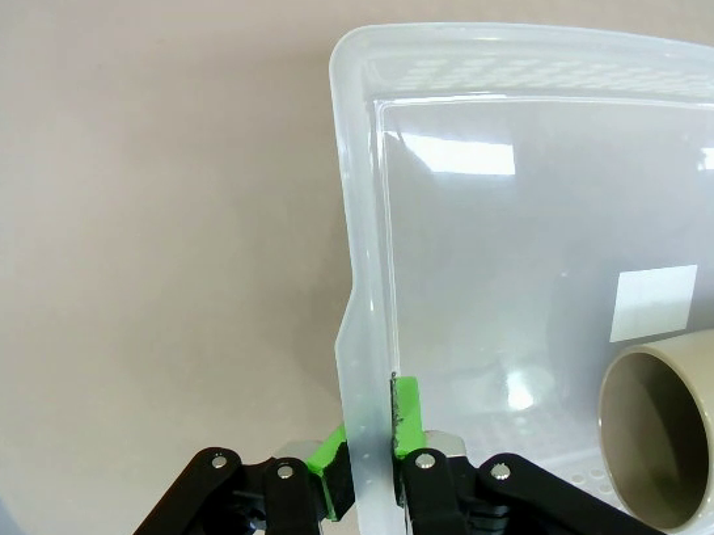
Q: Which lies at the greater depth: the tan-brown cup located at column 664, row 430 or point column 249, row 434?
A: point column 249, row 434
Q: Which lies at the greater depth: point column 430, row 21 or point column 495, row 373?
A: point column 495, row 373
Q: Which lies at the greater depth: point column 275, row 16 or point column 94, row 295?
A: point column 94, row 295
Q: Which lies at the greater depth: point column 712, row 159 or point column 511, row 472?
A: point column 712, row 159
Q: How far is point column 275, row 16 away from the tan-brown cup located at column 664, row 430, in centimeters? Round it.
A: 25 centimetres
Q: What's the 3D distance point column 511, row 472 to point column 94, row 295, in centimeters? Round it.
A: 23 centimetres
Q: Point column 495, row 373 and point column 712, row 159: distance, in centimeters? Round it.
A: 15 centimetres
